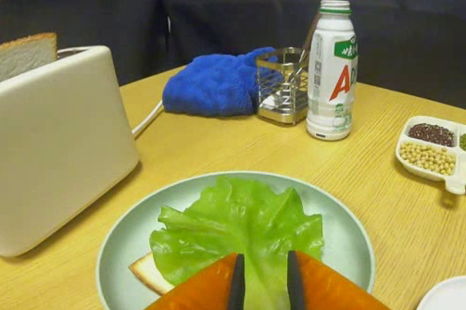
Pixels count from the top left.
Question: Suppose the toaster located at (27, 145) gets bumped leftward in the photo. Does that move it toward the centre?
Options: no | yes
Answer: no

Question: Viewed from the camera, which direction does the toaster located at (27, 145) move if it trades places with the bread located at (143, 267): right or left?
Options: right | left
Answer: right

Question: After releasing the white bottle located at (332, 43), which way in the camera image should the wrist move to get to the bread located at (143, 267), right or left?
Options: right | left
Answer: left

Question: Is less or more of the white bottle located at (332, 43) found on the photo's right half than on its left half?
Options: less | more
Answer: more

